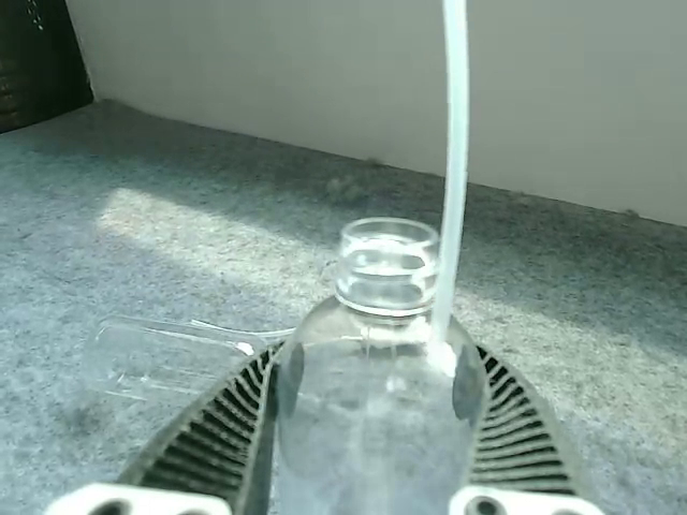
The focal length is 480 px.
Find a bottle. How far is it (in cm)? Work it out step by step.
Position in the image: (382, 401)
Edge pixels: (279, 366), (482, 366)
Size in the image = 482 - 279 = 203 px
Physical size ≈ 4.4 cm
Depth = focal length · physical size / size in the image = 480 · 4.4 / 203 = 10.4 cm
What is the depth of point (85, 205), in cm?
44.8
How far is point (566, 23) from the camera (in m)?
0.376
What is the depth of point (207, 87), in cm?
58.6
